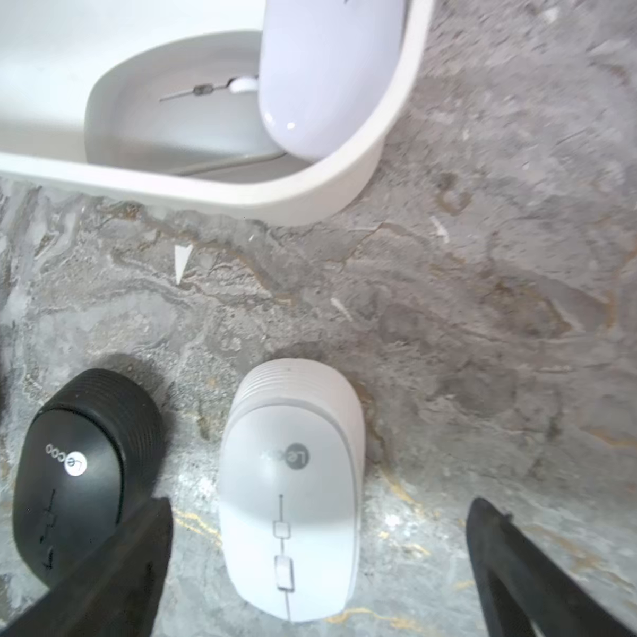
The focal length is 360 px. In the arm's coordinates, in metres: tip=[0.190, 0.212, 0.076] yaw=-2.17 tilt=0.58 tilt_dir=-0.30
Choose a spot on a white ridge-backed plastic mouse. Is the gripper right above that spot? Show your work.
White ridge-backed plastic mouse: pixel (293, 441)
Spot straight below the gripper: (341, 466)
Gap right in the image ≈ -0.018 m
Gap up in the image ≈ 0.008 m
Image right, in the arm's axes = (cos(yaw), sin(yaw)) = (cos(-2.17), sin(-2.17)) = (-0.564, -0.826)
Image up, in the arm's axes = (-sin(yaw), cos(yaw)) = (0.826, -0.564)
Move = gap right × image right + gap up × image up = -0.018 × (-0.564, -0.826) + 0.008 × (0.826, -0.564) = (0.017, 0.010) m
New position = tip + move = (0.190, 0.212) + (0.017, 0.010) = (0.207, 0.222) m
Length of the move = √(0.017² + 0.010²) = 0.01972 m
Lined up (within 0.02 m)? 0.01972 < 0.02, so yes
